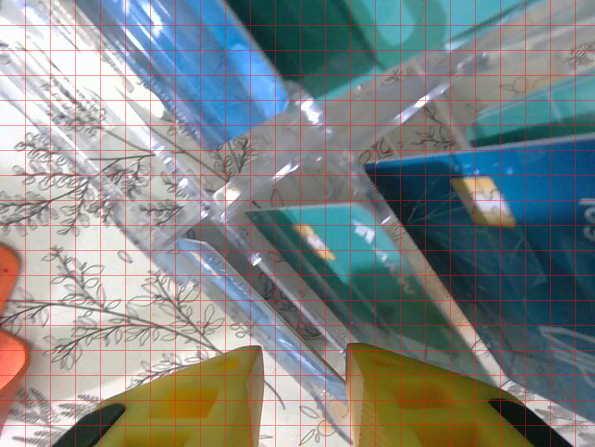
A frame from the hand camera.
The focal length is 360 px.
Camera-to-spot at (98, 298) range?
5.0 inches.

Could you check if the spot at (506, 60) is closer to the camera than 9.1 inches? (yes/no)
Yes.

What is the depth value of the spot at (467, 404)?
2.4 inches.

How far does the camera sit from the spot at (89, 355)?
5.3 inches.

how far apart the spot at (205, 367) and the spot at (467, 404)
2.0 inches.

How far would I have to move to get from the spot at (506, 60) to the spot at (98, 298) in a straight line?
6.6 inches.

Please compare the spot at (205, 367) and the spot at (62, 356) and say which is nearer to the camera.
The spot at (205, 367).

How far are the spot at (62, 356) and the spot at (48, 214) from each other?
2.1 inches.

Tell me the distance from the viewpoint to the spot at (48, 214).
4.6 inches.

